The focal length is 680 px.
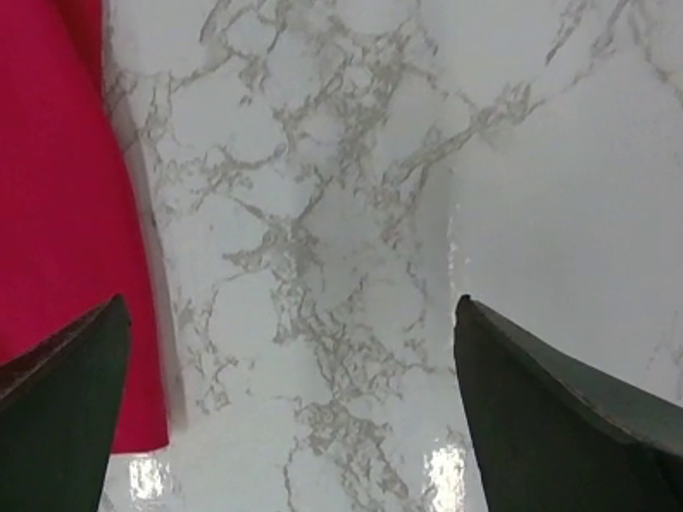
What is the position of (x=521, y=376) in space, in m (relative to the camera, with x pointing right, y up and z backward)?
(0.028, -0.019, -0.110)

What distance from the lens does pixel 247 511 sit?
0.818ft

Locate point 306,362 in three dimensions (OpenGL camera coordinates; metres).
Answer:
(-0.013, -0.038, -0.242)

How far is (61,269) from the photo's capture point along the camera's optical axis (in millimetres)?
230

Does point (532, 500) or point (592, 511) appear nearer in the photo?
point (592, 511)

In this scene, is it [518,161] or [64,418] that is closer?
[64,418]

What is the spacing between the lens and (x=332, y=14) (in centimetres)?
22.8

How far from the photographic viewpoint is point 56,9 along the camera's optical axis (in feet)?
0.717

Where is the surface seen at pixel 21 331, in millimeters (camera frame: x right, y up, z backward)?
(-114, -27, -233)

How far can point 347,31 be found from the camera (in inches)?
9.00

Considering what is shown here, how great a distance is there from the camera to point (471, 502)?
9.73 inches

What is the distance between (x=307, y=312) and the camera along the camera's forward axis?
24.0 centimetres

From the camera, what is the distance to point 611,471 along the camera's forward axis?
0.080 m

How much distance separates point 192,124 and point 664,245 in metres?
0.168

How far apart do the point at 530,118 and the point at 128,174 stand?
0.462 ft

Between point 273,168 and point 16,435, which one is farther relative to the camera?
point 273,168

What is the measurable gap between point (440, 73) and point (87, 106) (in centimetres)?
12.1

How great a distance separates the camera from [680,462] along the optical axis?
0.220 feet

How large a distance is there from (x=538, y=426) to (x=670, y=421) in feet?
0.068

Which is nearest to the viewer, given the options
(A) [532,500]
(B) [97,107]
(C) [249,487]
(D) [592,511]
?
(D) [592,511]

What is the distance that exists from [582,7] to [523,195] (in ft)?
0.215

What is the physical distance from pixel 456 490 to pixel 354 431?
42 mm

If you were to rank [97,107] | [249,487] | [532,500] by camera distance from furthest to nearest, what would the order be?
[249,487], [97,107], [532,500]
